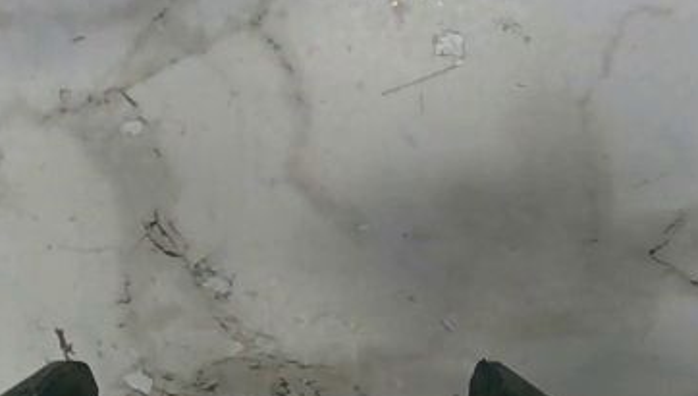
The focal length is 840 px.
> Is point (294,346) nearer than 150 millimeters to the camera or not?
Nope
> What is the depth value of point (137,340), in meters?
0.218 meters
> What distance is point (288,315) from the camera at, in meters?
0.201 meters
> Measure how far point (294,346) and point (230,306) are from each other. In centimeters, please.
1.9 centimeters
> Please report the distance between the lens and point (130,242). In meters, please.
0.216 meters
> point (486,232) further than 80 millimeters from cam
Yep
